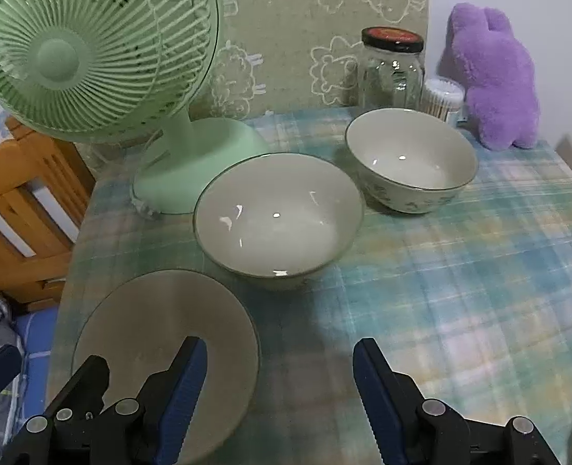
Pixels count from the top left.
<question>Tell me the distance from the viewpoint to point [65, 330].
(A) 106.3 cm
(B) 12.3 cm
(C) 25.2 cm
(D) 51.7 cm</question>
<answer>C</answer>
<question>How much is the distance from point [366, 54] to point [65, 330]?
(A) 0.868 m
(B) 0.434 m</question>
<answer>B</answer>
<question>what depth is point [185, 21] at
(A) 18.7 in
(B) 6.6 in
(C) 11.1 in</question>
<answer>B</answer>
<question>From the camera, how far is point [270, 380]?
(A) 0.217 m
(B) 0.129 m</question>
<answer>A</answer>
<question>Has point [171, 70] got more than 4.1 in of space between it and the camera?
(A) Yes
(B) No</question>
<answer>A</answer>
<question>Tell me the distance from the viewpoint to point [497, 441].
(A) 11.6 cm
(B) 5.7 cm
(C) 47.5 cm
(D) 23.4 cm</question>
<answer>B</answer>
